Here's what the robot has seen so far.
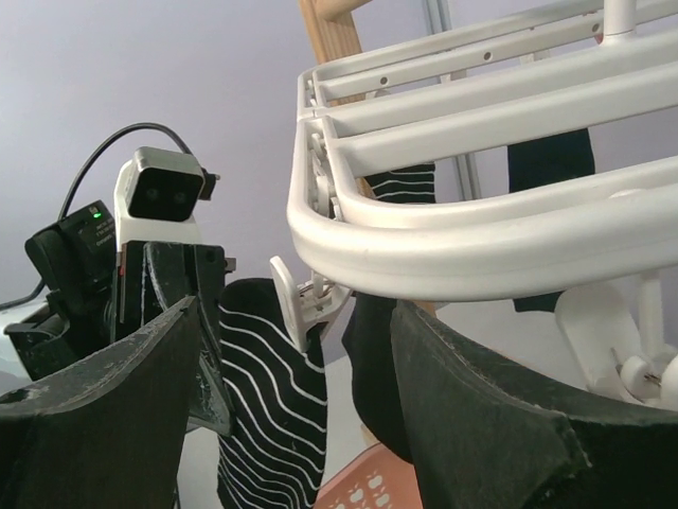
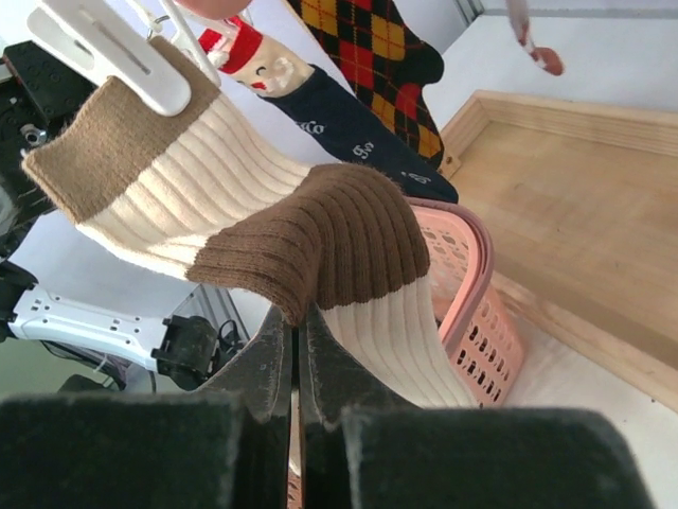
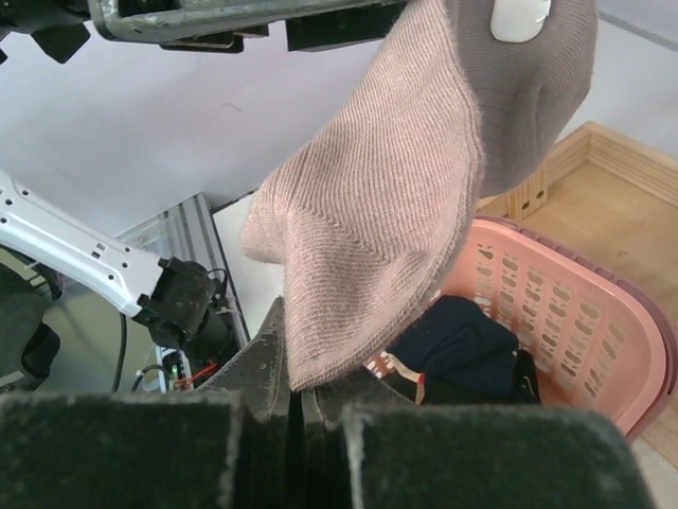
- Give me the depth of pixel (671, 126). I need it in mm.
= 594
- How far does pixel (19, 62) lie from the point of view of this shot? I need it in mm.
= 559
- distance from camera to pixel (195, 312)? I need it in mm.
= 489
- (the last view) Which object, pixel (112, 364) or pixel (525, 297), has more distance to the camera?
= pixel (112, 364)
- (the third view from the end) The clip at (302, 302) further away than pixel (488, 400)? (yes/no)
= Yes
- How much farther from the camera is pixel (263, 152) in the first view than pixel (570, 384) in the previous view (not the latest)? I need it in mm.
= 361
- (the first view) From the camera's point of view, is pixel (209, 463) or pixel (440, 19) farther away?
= pixel (440, 19)
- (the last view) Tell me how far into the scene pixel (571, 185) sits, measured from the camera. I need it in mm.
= 580
